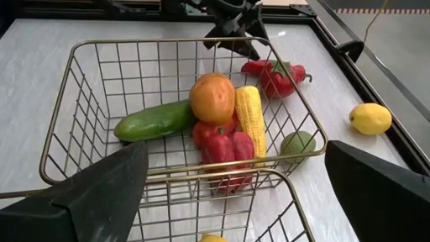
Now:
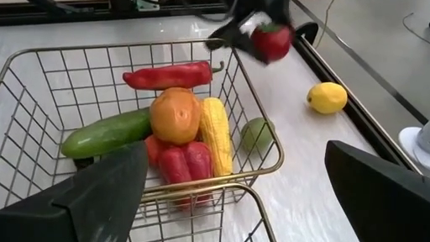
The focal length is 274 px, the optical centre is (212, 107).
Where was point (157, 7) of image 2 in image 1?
[204, 12]
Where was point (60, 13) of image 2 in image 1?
[116, 12]
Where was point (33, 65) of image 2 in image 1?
[91, 55]
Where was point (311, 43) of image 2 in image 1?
[354, 62]
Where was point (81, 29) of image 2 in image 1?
[133, 28]
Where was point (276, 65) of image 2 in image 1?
[319, 82]
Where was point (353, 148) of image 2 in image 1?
on the gripper
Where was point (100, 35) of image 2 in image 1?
[150, 35]
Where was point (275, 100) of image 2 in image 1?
[316, 115]
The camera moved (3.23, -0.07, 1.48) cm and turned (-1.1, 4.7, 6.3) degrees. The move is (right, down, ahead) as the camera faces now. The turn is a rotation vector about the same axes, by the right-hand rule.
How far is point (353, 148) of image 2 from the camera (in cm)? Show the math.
Same point in image 1: it moves with the camera, so can't triangulate
Estimated depth ≈ 9.7 cm
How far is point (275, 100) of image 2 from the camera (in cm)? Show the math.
Same point in image 1: (316, 115)
Lens distortion: small
Corrected for the turn = (316, 115) rotated by (1.1, -4.7, -6.3) degrees = (291, 100)
Parallax in x = 291 − 275 = 16 px
Pixels from centre = 291 − 212 = 79 px
Depth = (focal length × move right − pixels from centre × move ahead) / parallax = (274 × 3.23 − 79 × 1.48) / 16 = (885.02 − 116.92) / 16 = 768.1 / 16 = 48.0 cm
